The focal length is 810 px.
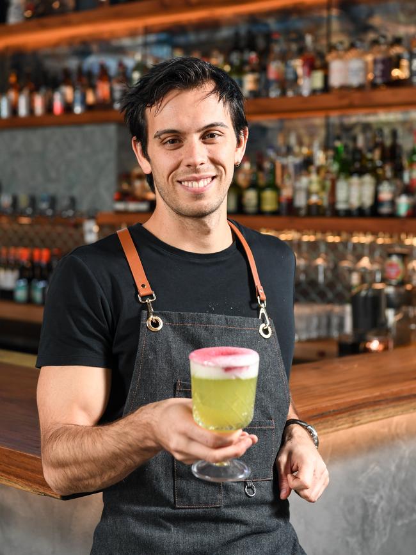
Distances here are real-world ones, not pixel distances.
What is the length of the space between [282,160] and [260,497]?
2857 mm

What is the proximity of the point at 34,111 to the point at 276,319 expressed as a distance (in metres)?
3.78

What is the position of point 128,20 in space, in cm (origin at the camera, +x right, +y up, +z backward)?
(-43, 139, -439)

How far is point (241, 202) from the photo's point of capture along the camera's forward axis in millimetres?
4160

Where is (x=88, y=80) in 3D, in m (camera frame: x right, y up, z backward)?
(-0.73, 1.20, -4.97)

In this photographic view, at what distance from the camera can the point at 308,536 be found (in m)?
2.03

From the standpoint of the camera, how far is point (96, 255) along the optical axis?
5.00ft

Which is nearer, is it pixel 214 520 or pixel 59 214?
pixel 214 520

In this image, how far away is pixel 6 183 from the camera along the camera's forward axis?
5.41 m

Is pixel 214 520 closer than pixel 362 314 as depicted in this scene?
Yes

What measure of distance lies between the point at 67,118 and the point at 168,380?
3.54 metres

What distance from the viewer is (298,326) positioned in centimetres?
371

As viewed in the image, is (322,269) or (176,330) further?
(322,269)

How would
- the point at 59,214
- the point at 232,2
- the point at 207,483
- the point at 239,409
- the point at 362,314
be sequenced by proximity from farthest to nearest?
the point at 59,214, the point at 232,2, the point at 362,314, the point at 207,483, the point at 239,409

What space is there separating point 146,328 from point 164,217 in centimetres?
25

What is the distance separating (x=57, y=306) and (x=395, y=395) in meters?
1.01

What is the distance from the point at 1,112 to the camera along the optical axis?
520 cm

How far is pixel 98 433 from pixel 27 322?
11.6 feet

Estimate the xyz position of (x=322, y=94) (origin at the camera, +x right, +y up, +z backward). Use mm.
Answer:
(521, 831, -3682)

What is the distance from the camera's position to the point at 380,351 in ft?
9.05

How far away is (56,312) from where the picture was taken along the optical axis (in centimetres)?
144

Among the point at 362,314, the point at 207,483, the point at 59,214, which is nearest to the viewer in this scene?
the point at 207,483

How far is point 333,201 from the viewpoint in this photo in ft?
12.6
